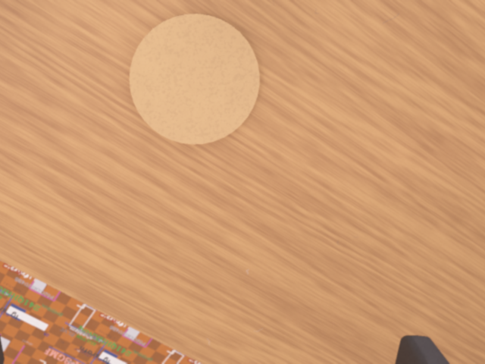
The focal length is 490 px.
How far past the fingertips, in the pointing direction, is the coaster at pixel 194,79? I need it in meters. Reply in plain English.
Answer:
Measured along the approach axis, the fingertips are short of the coaster at pixel 194,79 by 0.252 m.
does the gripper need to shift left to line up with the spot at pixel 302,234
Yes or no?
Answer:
no
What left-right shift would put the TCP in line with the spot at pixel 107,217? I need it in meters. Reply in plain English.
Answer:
The lateral move that lines the hand up with the spot at pixel 107,217 is 0.075 m to the left.
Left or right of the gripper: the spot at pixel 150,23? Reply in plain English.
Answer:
Compared with the jaws, the spot at pixel 150,23 is off to the left.
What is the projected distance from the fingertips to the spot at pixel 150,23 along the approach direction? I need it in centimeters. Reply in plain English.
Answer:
Depth-wise, along the approach, the spot at pixel 150,23 lies in front of the fingers by 25.6 cm.
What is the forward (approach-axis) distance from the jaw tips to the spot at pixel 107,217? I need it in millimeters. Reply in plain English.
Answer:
The gripper's remaining advance to be level with the spot at pixel 107,217 is 253 mm.
